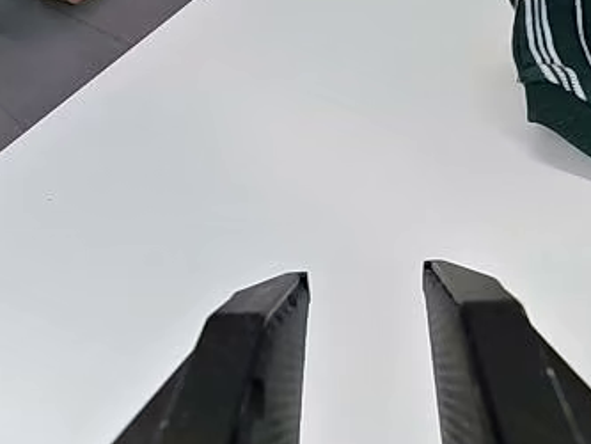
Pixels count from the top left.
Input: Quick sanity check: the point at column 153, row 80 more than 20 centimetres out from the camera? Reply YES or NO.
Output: YES
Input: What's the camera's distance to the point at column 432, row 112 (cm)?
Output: approximately 29 centimetres
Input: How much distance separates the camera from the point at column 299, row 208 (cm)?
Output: approximately 28 centimetres
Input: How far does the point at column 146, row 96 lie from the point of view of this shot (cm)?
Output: approximately 40 centimetres
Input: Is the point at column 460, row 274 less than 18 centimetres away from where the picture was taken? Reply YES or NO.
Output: YES
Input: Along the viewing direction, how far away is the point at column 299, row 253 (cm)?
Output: approximately 26 centimetres
